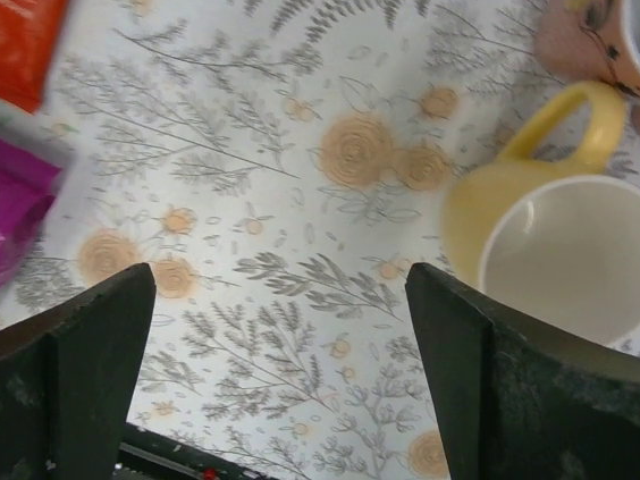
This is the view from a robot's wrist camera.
> If the gripper moved right, as seen from its wrist camera, would that carry it toward the mug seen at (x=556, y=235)?
A: no
B: yes
B
> If grasping right here misses the mug, should the retry be further to the left or right in the camera view?
A: left
B: right
B
